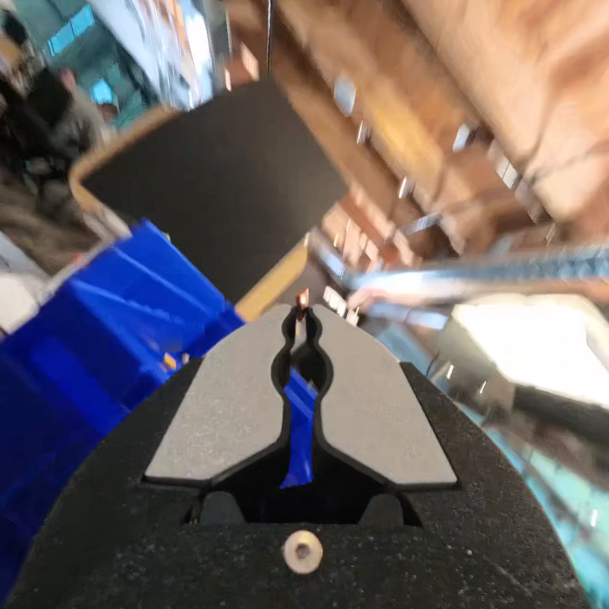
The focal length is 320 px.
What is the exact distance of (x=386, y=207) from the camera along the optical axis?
4.68 meters

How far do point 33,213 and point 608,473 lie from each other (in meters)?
7.70

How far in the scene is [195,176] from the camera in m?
0.54

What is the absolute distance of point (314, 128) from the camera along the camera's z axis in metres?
4.49

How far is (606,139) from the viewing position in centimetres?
224.5

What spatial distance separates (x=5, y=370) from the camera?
0.535ft

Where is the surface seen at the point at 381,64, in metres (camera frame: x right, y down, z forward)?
(0.750, -2.294, 3.317)

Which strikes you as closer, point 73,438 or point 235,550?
point 235,550

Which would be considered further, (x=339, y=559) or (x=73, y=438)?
(x=73, y=438)

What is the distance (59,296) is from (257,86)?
0.62 meters

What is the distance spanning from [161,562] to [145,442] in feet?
0.09

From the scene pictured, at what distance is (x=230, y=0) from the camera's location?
4.35 metres

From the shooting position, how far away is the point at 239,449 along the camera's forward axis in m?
0.07

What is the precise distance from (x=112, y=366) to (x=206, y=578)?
147 mm

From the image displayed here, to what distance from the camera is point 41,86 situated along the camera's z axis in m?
3.08

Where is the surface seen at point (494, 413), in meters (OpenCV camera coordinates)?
(2.294, 1.350, 3.765)

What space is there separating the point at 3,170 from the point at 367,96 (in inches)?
143.43

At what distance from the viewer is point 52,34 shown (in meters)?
4.93

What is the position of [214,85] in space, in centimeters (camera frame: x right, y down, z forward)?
(-127.4, -303.5, 479.5)

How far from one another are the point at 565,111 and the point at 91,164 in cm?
295.3
